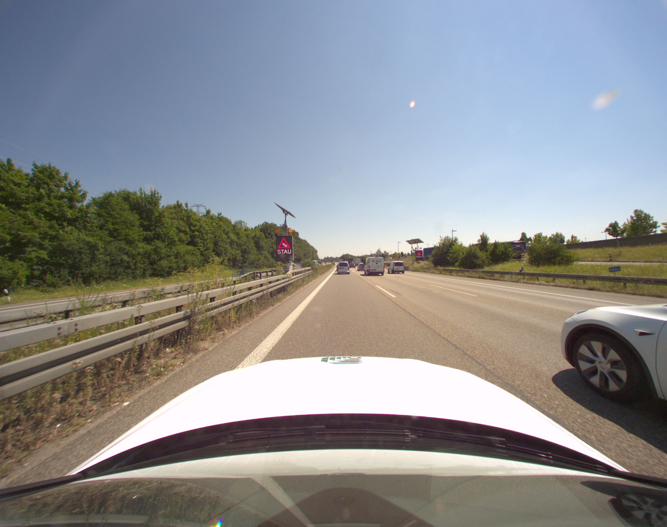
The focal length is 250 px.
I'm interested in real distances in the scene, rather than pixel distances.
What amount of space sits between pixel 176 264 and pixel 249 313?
39749 mm

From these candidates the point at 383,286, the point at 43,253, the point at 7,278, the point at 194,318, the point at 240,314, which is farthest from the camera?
the point at 43,253

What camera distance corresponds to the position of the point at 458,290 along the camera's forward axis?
44.5 feet

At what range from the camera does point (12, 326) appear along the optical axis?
4.47 m

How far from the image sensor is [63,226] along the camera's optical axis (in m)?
24.5

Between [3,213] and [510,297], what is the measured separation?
3799 centimetres

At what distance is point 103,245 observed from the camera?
92.0 ft

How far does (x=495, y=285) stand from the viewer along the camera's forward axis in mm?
16687

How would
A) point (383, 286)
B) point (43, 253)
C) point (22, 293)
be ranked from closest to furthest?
point (383, 286)
point (22, 293)
point (43, 253)

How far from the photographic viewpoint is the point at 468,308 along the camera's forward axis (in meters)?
8.36

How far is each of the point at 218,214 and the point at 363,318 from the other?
7088 centimetres

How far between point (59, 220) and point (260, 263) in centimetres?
5230

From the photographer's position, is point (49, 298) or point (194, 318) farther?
point (49, 298)

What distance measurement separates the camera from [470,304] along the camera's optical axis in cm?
916

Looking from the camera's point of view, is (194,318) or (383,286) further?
(383,286)

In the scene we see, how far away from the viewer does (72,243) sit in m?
23.7

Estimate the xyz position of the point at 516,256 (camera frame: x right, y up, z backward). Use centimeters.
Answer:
(2702, 86, -3779)

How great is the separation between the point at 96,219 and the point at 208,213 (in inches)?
1420

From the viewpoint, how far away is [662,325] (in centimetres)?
233

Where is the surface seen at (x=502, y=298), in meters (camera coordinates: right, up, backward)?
(6.88, -1.52, -10.42)

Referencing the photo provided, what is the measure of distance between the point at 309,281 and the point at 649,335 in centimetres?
1911

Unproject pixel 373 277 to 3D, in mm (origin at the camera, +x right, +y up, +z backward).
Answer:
(4064, -1715, -28412)
